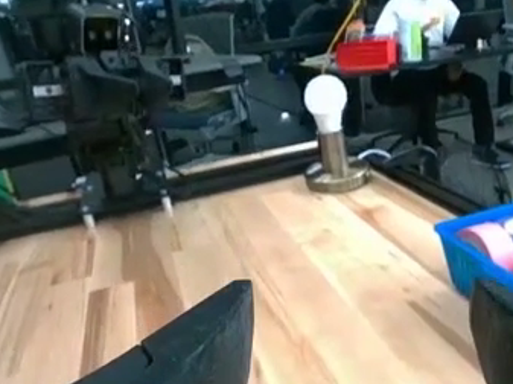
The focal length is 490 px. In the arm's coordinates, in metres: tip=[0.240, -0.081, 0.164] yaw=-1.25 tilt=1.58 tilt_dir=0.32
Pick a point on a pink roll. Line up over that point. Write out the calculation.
Pink roll: at (492, 246)
Where the gripper would land: below the picture
Offset right in the picture ≈ 0.106 m
Offset up in the picture ≈ 0.252 m
Picture right, in the arm's axes = (cos(yaw), sin(yaw)) = (cos(-1.25), sin(-1.25)) = (0.315, -0.949)
Picture up, in the arm's axes = (-sin(yaw), cos(yaw)) = (0.949, 0.315)
Move = offset right × picture right + offset up × picture up = 0.106 × (0.315, -0.949) + 0.252 × (0.949, 0.315) = (0.273, -0.021) m
New position = tip + move = (0.240, -0.081) + (0.273, -0.021) = (0.513, -0.102) m
Distance to move = √(0.273² + (-0.021)²) = 0.274 m
Lined up to begin with (within 0.02 m)? 0.274 ≥ 0.02, so no
